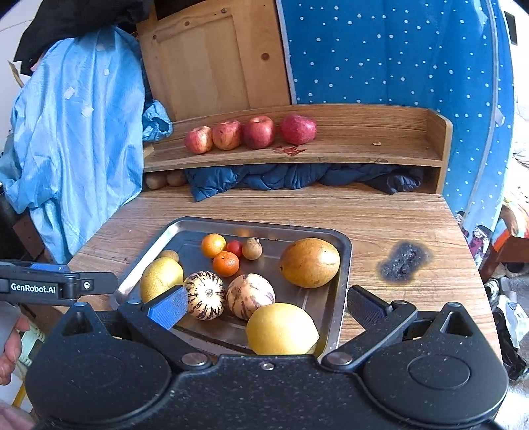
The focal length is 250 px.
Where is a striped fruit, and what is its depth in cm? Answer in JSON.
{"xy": [204, 287], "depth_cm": 24.4}
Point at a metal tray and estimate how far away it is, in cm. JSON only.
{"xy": [221, 335], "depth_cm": 24.6}
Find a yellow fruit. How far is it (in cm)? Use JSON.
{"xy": [278, 327], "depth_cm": 19.4}
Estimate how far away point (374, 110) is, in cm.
41.3
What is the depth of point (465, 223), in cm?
45.7
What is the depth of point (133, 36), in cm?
42.8
